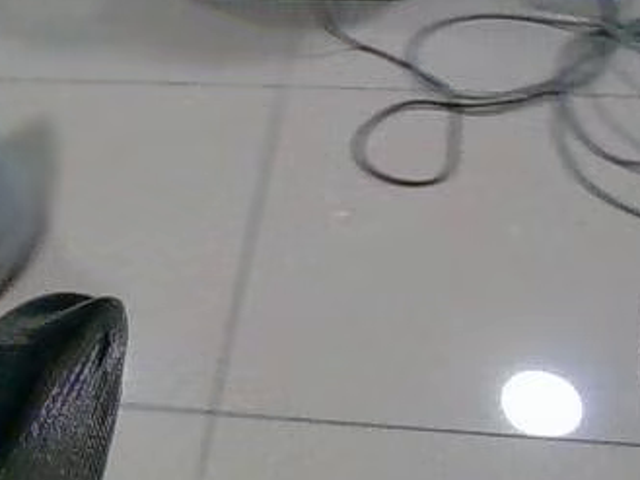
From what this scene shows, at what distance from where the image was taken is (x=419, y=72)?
1163mm

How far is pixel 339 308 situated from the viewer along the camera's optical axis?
3.026ft

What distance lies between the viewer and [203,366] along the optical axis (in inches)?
35.10

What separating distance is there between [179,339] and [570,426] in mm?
441

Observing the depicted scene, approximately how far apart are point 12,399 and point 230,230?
3.094ft

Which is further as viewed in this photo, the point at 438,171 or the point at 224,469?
the point at 438,171

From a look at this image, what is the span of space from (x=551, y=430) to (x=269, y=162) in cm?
50.4

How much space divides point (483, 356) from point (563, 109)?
16.15 inches

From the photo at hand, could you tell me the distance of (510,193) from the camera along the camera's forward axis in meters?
1.005

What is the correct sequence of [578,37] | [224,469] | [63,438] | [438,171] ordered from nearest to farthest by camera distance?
[63,438]
[224,469]
[438,171]
[578,37]

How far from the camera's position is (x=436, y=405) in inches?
33.12

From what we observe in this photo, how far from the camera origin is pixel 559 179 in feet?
3.319

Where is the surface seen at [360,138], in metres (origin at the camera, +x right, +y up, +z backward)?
(0.055, 0.138, -1.089)

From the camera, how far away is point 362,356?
0.882 meters

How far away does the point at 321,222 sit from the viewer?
1001 mm

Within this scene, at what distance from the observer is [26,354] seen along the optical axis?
0.075m

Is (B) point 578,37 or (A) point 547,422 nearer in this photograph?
(A) point 547,422

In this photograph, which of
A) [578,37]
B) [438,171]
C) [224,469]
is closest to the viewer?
[224,469]

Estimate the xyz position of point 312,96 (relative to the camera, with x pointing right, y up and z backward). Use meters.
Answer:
(-0.012, 0.208, -1.152)

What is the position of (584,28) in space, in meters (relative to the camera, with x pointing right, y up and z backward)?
(0.399, 0.319, -1.197)

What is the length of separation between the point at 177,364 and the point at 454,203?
395mm

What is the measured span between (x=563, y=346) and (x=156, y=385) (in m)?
0.452

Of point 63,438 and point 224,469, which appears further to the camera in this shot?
point 224,469
